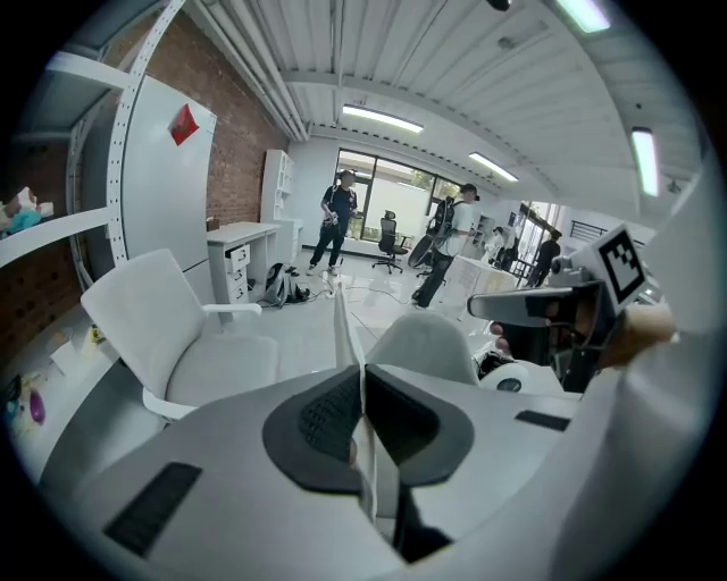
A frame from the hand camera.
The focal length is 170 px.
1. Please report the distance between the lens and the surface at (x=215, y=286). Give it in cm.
approximately 110 centimeters
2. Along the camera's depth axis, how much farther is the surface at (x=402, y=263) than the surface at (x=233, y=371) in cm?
approximately 347 centimeters
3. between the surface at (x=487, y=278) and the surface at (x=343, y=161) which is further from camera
the surface at (x=343, y=161)
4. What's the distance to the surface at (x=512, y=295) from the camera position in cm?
approximately 13 centimeters
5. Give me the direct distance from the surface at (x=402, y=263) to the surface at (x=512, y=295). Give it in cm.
approximately 400 centimeters
